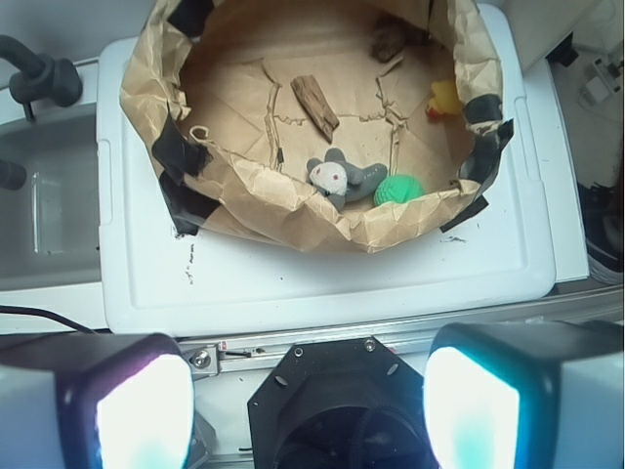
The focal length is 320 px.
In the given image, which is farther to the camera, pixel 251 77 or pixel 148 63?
pixel 251 77

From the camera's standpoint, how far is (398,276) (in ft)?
0.957

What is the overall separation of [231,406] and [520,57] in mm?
444

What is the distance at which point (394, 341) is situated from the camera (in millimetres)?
286

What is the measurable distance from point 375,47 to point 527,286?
0.887ft

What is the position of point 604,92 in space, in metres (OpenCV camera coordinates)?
(0.335, -0.160, 0.307)

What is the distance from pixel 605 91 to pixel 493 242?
22.6 centimetres

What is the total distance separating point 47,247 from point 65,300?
5.7 cm

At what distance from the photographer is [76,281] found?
299mm

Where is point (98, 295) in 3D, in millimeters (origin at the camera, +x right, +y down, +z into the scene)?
(-188, 53, 296)

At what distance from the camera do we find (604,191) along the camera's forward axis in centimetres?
29.9

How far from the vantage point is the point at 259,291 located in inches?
11.44

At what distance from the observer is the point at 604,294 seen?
0.291 meters

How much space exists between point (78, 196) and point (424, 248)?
1.103ft

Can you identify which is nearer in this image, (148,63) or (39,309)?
(148,63)

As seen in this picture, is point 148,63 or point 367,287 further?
point 367,287

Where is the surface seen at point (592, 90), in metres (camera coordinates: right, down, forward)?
(0.318, -0.160, 0.307)

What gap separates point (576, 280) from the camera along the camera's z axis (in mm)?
292

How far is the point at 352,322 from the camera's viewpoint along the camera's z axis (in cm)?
28.8

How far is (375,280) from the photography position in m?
0.291

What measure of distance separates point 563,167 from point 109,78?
1.517 feet
